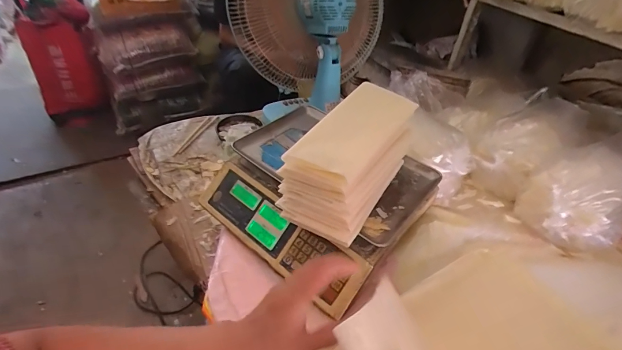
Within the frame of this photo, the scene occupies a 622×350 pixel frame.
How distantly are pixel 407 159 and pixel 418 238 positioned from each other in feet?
0.500

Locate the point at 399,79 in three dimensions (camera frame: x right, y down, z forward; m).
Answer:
(0.238, -0.255, 0.911)

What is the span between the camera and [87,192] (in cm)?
135.6

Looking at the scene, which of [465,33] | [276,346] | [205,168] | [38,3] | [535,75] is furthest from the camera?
[38,3]

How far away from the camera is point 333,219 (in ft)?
1.584

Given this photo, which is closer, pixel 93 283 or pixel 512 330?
pixel 512 330

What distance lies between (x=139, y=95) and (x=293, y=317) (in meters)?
1.639

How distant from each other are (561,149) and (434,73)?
16.33 inches

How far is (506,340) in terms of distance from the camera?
518 mm

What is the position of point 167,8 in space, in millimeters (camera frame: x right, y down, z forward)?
(-665, -770, 1574)

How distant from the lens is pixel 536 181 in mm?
682

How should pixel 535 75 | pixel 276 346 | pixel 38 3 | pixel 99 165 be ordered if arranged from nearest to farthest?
pixel 276 346 → pixel 535 75 → pixel 99 165 → pixel 38 3

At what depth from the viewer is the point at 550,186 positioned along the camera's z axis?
64.7 cm

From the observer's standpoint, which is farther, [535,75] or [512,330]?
[535,75]

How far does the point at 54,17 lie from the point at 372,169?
1785 millimetres

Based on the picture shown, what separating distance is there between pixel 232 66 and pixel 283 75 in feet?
1.467

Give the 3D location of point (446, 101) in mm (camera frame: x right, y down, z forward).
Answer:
(395, -214, 986)

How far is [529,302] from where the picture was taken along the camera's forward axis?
1.835ft

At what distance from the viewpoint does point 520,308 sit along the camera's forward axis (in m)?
0.552

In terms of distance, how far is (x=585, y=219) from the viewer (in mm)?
600

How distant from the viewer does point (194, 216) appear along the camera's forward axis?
725 mm

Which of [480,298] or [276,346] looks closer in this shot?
[276,346]

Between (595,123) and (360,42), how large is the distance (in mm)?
639
